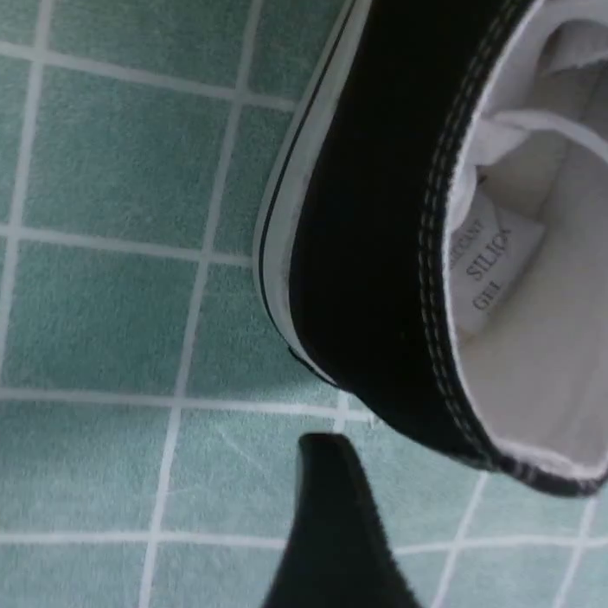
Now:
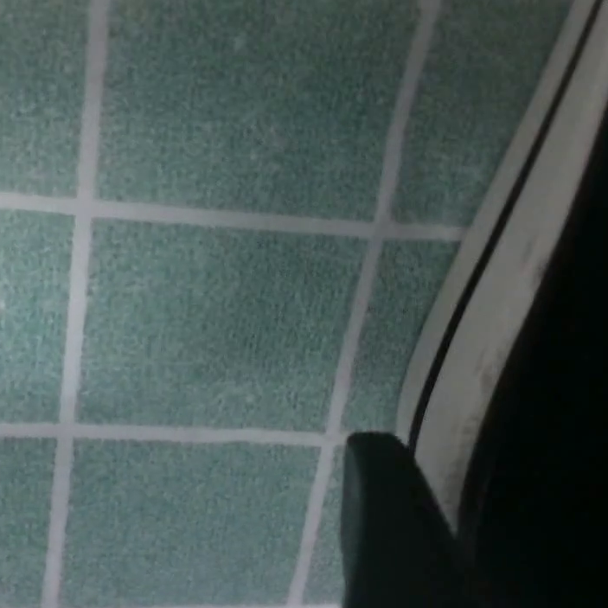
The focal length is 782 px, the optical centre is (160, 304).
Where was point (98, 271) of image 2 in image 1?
[46, 106]
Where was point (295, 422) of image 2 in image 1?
[181, 240]
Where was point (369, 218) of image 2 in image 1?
[232, 86]
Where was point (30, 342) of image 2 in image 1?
out of view
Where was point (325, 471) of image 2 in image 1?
[201, 282]
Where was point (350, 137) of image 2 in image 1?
[220, 26]
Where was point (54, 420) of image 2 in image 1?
[6, 222]
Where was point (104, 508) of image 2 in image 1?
[39, 298]
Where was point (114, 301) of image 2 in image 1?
[56, 130]
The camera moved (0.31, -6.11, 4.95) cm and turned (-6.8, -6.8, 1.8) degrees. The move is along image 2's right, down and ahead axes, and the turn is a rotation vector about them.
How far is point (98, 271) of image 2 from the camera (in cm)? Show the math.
Match in image 1: (46, 106)
Lens distortion: small
With the camera's turn undone = (46, 106) rotated by (6.8, 6.8, -1.8) degrees = (129, 9)
Parallax in y = 9 - 271 = -262 px
Pixels from centre = 9 - 304 = -295 px
Depth = (focal length * move down - pixels from centre * move ahead) / parallax = (782 * (-6.11) - (-295) * 4.95) / (-262) = (-4778.02 - (-1460.25)) / (-262) = -3317.77 / (-262) = 12.7 cm
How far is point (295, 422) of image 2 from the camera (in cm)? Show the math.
Match in image 1: (181, 240)
Lens distortion: small
With the camera's turn undone = (181, 240) rotated by (6.8, 6.8, -1.8) degrees = (272, 142)
Parallax in y = 142 - 422 = -280 px
Pixels from centre = 142 - 304 = -162 px
Depth = (focal length * move down - pixels from centre * move ahead) / parallax = (782 * (-6.11) - (-162) * 4.95) / (-280) = (-4778.02 - (-801.9)) / (-280) = -3976.12 / (-280) = 14.2 cm
